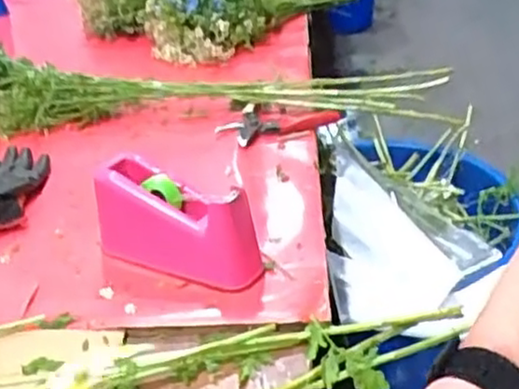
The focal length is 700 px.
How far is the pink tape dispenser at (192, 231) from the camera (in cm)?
78.9
